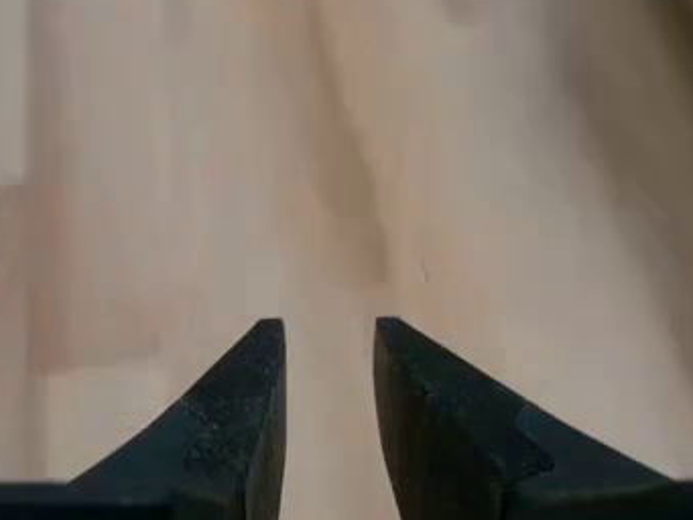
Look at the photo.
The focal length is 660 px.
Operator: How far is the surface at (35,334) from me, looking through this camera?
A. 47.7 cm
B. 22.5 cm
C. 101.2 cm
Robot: B. 22.5 cm
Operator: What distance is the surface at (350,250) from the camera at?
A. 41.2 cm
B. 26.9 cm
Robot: B. 26.9 cm
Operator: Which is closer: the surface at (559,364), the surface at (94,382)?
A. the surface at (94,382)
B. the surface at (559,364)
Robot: A. the surface at (94,382)
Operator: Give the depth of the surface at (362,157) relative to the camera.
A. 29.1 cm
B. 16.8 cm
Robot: A. 29.1 cm
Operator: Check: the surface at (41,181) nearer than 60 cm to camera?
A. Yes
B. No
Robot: A. Yes
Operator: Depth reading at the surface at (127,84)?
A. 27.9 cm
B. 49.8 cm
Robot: A. 27.9 cm
